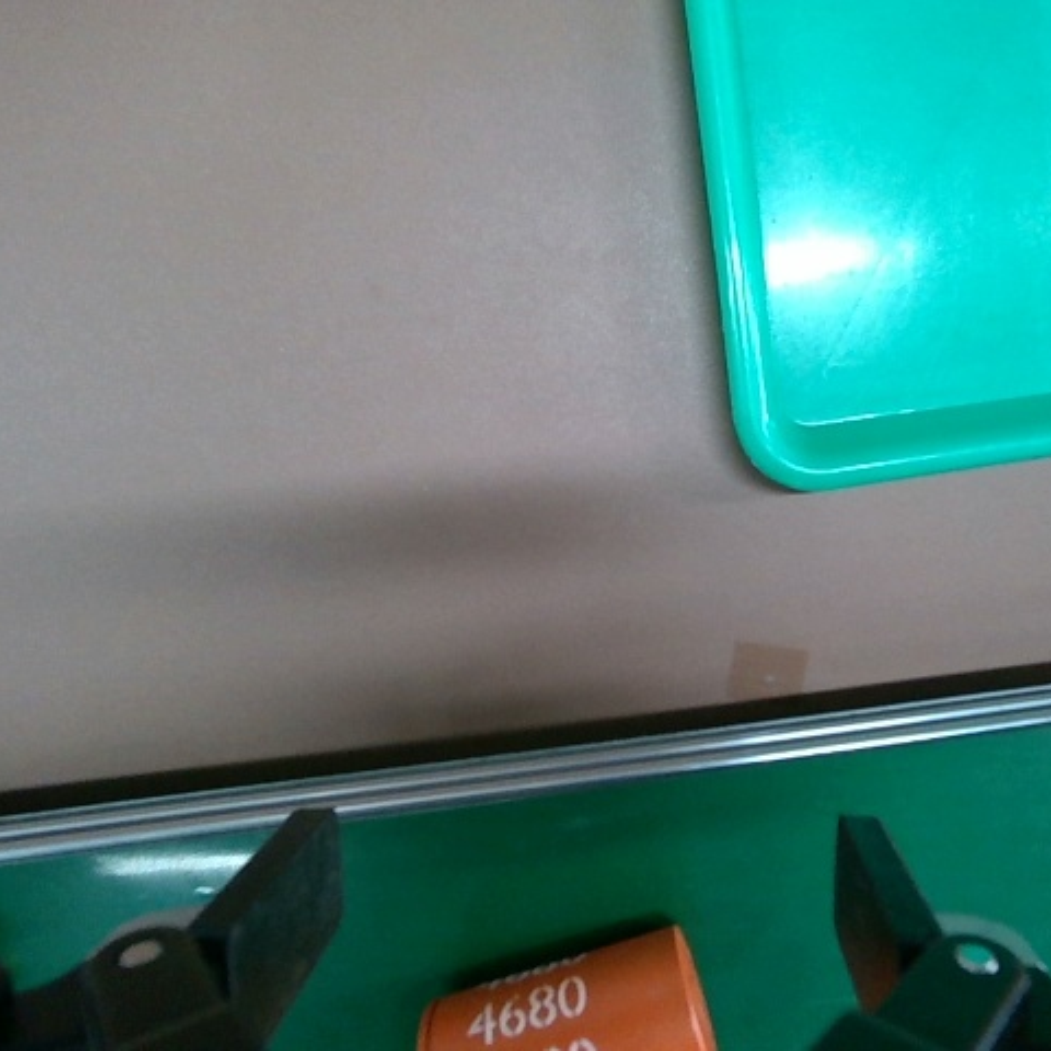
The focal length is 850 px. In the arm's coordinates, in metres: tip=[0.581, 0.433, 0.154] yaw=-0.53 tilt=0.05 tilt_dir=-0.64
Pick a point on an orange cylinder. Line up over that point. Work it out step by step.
Orange cylinder: pixel (570, 1012)
Spot straight below the gripper: (596, 637)
Offset right in the picture: about -0.009 m
Offset up in the picture: about -0.089 m
Picture right, in the arm's axes = (cos(yaw), sin(yaw)) = (cos(-0.53), sin(-0.53)) = (0.863, -0.506)
Picture up, in the arm's axes = (-sin(yaw), cos(yaw)) = (0.506, 0.863)
Move = offset right * picture right + offset up * picture up = -0.009 * (0.863, -0.506) + (-0.089) * (0.506, 0.863) = (-0.053, -0.072) m
Goal = tip + move = (0.581, 0.433) + (-0.053, -0.072) = (0.528, 0.361) m
Distance to move = sqrt((-0.053)^2 + (-0.072)^2) = 0.089 m
Lined up before moving (within 0.02 m)? 0.089 >= 0.02, so no
